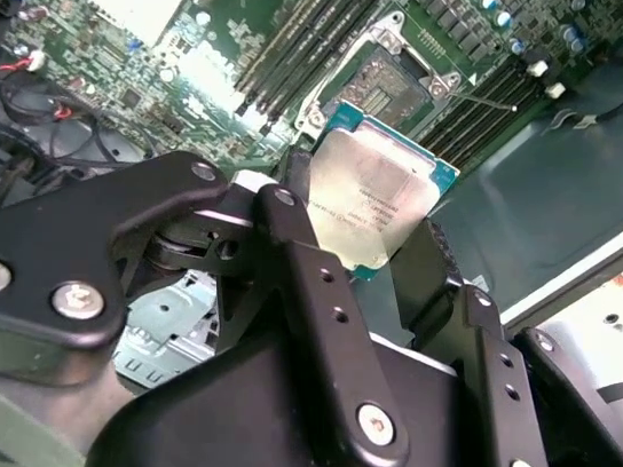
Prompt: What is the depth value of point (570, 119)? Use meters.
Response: 0.288 m

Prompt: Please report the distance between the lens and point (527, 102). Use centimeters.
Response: 30.9 cm

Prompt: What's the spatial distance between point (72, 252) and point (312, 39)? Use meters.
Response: 0.260 m

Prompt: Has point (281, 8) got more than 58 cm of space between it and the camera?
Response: no

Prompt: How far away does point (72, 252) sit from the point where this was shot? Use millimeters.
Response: 73 mm

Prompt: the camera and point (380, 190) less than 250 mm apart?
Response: yes

